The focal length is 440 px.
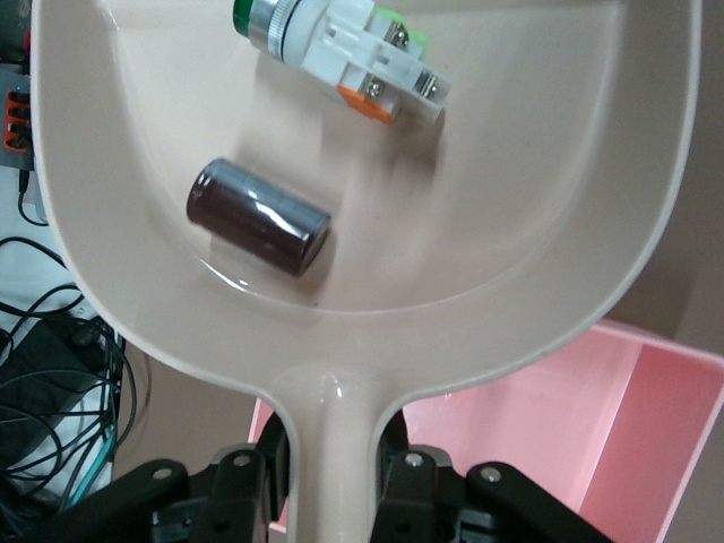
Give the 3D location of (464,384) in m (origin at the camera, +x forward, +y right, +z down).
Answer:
(0.153, 0.035, 0.038)

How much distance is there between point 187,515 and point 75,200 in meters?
0.13

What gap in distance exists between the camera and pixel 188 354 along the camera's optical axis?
157mm

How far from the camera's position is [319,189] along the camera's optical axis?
8.32 inches

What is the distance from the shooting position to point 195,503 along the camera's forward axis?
106 millimetres

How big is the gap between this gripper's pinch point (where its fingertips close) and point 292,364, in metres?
0.03

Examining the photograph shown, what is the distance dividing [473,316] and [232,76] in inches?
6.30

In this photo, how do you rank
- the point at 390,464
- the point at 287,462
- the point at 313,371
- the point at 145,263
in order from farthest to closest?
the point at 145,263, the point at 313,371, the point at 287,462, the point at 390,464

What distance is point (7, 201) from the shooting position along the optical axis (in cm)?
48.1

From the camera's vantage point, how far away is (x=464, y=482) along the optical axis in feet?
0.37

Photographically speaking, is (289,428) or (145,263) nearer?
(289,428)

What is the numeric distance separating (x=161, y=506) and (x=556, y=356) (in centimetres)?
37.8

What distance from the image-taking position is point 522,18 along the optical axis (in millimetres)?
193

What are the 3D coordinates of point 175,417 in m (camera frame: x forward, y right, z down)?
(0.478, -0.208, 0.155)

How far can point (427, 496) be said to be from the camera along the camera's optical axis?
0.10m

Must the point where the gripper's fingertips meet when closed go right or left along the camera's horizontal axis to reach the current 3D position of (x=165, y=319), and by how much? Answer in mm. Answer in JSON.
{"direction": "left", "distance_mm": 67}

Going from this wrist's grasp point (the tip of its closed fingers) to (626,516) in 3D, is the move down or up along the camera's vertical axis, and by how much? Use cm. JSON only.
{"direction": "down", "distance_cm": 12.8}

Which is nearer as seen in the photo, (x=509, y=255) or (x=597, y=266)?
(x=597, y=266)

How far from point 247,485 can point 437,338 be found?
10.1cm

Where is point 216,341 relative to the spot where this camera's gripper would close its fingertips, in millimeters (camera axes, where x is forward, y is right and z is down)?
(6, -48, -37)

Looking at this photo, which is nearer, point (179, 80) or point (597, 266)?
point (597, 266)

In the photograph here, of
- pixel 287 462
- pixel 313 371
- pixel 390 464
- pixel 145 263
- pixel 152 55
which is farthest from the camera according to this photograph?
pixel 152 55

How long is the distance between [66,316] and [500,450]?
48.6 cm

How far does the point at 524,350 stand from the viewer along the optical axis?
158 mm

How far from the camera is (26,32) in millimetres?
454

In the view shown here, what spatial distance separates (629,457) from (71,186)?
0.43m

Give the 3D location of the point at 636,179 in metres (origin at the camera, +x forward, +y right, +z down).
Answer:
(0.176, 0.110, -0.039)
